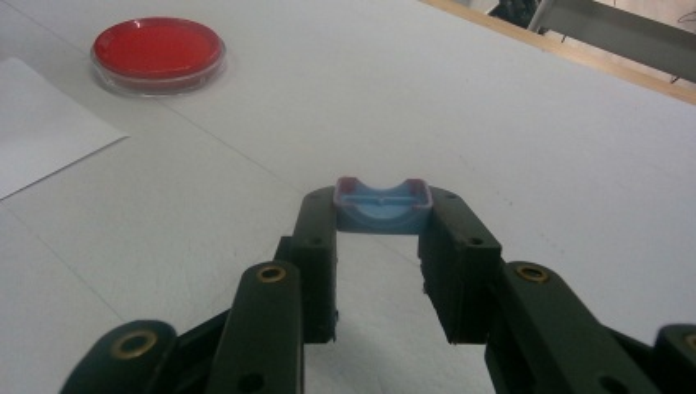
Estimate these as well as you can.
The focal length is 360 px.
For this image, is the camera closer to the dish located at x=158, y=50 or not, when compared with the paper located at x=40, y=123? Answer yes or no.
no

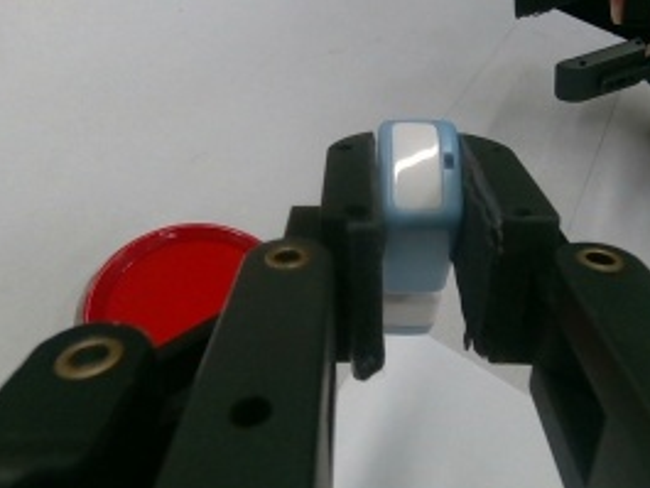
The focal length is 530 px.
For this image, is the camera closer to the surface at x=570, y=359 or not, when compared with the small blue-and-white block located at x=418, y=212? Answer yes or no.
yes

